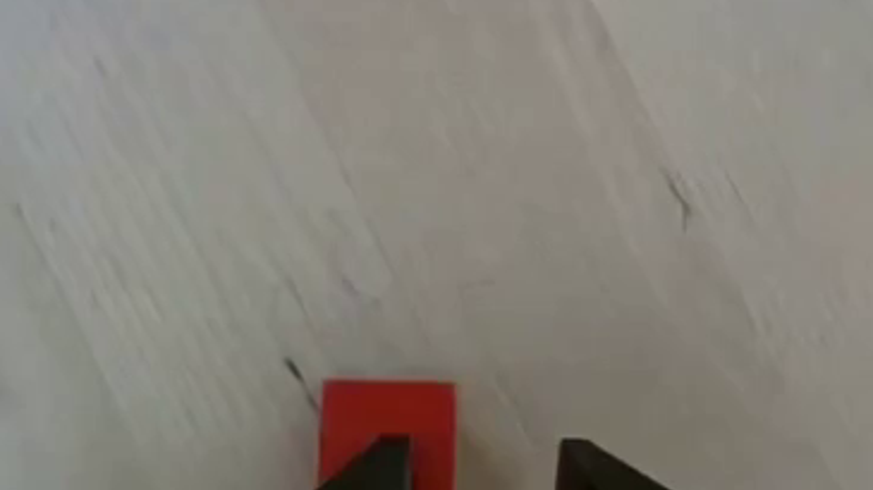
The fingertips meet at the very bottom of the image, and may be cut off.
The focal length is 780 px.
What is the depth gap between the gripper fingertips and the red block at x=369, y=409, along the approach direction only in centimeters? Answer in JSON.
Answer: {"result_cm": 0.6}
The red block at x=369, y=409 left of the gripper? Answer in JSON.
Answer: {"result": true}
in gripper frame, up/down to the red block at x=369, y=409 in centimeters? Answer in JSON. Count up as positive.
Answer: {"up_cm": 0.6}
